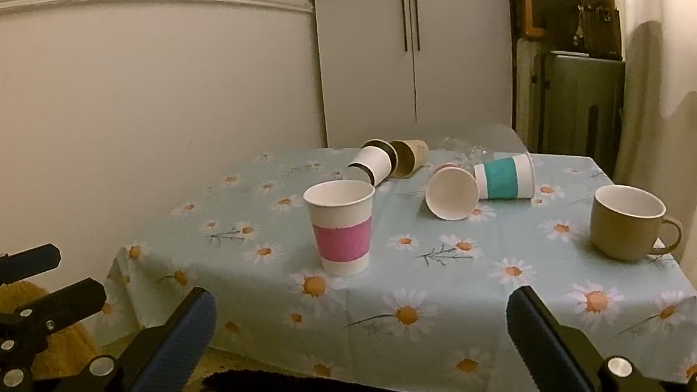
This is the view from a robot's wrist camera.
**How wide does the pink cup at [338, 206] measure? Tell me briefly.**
The pink cup at [338, 206] is roughly 2.5 in across.

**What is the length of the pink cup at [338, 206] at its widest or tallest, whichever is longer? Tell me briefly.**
The object referred to as the pink cup at [338, 206] is roughly 4.3 in long.

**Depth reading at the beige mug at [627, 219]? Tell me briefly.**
The distance between the lens and the beige mug at [627, 219] is 12.7 in.

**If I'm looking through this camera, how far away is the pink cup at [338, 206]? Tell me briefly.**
From where the picture was taken, the pink cup at [338, 206] is about 14.0 in away.

